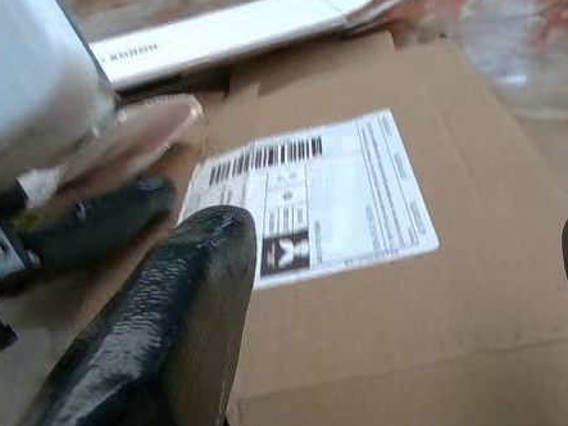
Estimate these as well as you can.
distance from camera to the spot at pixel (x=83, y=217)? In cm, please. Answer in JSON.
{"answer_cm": 18.0}

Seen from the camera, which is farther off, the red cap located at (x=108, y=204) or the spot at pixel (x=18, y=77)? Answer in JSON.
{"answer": null}

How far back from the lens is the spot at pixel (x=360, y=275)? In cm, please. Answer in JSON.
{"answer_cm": 15.0}

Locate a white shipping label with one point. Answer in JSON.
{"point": [305, 199]}

